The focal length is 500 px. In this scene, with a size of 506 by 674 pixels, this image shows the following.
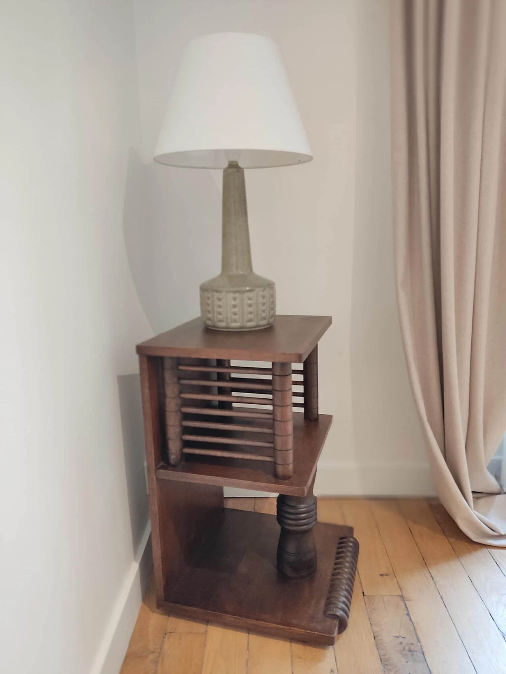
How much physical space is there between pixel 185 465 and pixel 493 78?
138 cm

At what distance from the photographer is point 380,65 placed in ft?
5.21

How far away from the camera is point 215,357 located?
1.10 meters

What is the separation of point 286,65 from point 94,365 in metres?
1.18

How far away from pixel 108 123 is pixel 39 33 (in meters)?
0.39

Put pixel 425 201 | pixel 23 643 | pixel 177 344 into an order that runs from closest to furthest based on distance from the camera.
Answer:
1. pixel 23 643
2. pixel 177 344
3. pixel 425 201

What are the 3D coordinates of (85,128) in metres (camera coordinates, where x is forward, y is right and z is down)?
(1.08, -0.37, -0.46)

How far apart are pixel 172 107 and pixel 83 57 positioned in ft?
0.71

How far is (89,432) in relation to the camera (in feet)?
3.51

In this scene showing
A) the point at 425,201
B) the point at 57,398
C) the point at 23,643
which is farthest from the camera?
the point at 425,201

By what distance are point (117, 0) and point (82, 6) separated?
372 mm

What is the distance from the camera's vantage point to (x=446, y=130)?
142cm

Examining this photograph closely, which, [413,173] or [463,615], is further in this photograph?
[413,173]

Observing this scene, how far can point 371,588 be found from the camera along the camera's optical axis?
1.42 metres

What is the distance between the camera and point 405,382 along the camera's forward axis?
1.80 meters

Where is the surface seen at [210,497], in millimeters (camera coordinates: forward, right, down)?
(1571, -136, 508)

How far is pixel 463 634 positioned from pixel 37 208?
1.38 meters

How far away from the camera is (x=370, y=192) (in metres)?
1.68

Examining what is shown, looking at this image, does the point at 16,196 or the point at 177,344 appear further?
the point at 177,344

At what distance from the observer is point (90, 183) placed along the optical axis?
1.12 meters

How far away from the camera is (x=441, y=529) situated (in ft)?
5.52

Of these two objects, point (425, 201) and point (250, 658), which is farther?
point (425, 201)

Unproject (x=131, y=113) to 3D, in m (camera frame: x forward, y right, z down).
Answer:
(1.49, -0.37, -0.67)
